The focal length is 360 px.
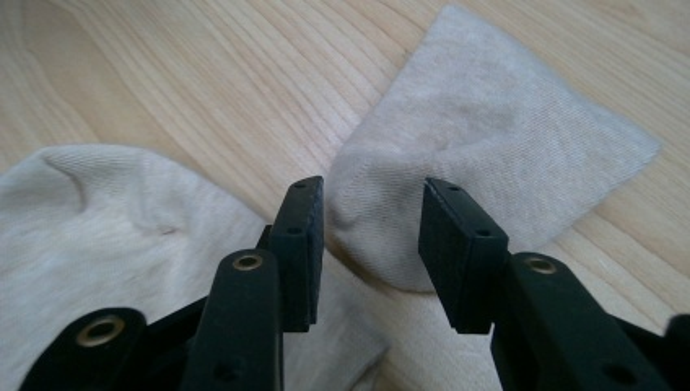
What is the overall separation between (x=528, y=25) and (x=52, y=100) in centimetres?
20.7

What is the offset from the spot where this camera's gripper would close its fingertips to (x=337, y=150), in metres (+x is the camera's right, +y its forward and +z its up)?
(-0.011, 0.020, 0.023)

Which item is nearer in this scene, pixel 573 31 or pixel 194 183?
pixel 194 183

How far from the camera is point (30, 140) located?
12.7 cm

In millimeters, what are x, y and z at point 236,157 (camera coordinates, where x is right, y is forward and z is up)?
(-39, 129, 14)

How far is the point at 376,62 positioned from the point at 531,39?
0.08 m

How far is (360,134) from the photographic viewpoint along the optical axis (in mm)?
114

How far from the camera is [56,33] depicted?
0.15m

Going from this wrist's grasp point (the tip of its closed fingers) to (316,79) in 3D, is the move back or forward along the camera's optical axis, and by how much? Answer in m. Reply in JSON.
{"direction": "forward", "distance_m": 0.034}

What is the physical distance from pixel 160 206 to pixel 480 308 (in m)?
0.10

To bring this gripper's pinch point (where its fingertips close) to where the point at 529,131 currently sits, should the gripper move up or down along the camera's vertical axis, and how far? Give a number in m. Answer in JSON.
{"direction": "up", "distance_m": 0.027}

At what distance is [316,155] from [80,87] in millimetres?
97

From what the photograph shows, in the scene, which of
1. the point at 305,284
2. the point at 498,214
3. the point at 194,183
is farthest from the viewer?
the point at 194,183

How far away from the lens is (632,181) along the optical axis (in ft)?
0.44

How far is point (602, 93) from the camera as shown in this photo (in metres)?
0.15

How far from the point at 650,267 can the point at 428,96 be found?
0.10 m

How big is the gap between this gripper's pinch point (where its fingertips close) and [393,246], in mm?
17

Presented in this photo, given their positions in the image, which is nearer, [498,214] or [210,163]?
[498,214]

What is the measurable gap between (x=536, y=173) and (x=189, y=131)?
12.1cm

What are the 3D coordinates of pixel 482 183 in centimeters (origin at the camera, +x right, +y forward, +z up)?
(3.8, 9.7, 0.3)

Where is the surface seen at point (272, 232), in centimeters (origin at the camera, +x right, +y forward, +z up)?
(-1.5, 7.2, -0.7)

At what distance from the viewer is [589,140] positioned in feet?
0.36

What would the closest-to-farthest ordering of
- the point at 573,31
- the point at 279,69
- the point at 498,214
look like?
the point at 498,214
the point at 279,69
the point at 573,31

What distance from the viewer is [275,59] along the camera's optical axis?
0.490 feet

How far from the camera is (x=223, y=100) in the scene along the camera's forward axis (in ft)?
0.46

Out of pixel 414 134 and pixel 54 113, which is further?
pixel 54 113

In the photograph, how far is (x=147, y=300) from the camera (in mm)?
107
